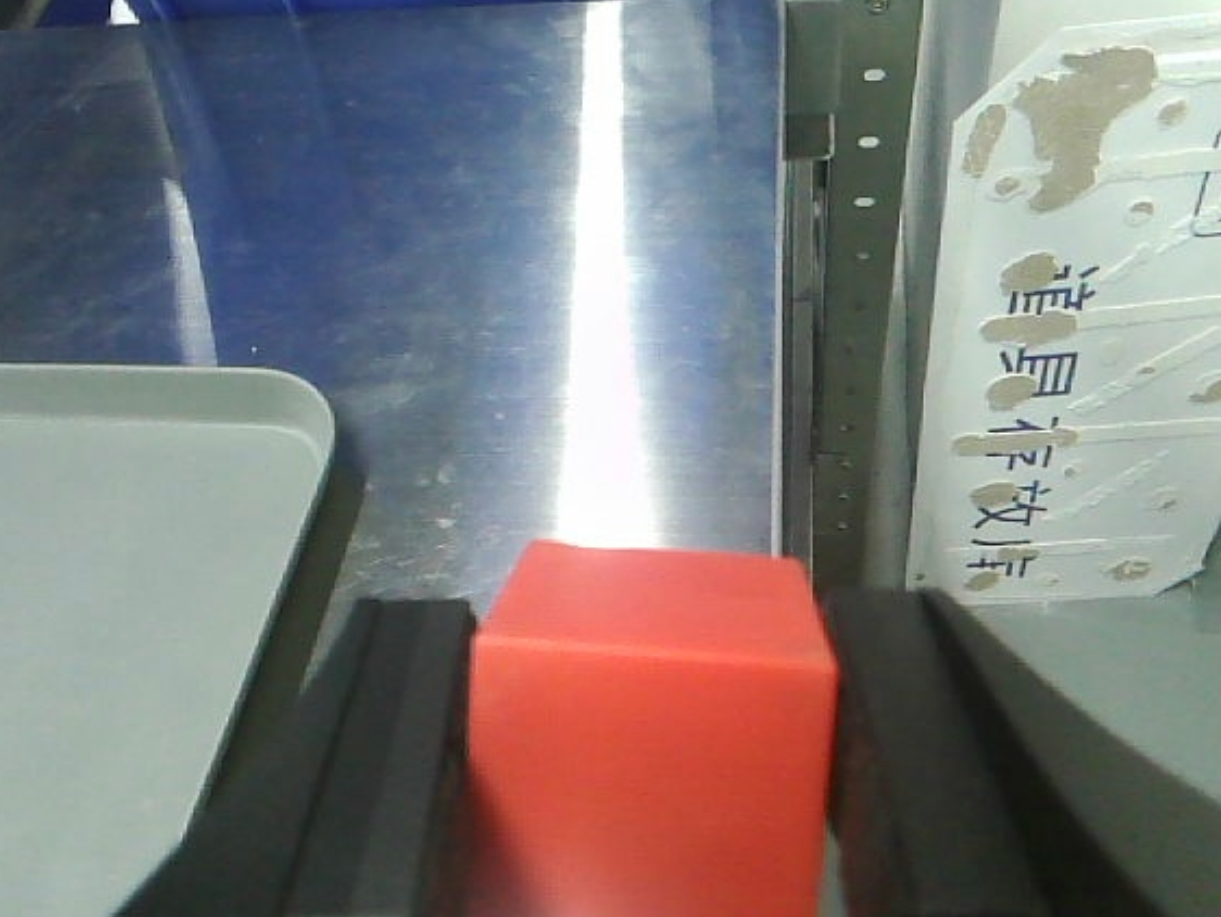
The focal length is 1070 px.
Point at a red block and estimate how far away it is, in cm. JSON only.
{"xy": [661, 639], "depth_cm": 9.9}
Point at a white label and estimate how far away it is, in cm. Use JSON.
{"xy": [1128, 327], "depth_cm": 87.6}
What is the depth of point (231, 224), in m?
0.417
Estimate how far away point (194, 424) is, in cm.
34.0
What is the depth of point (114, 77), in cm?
49.9
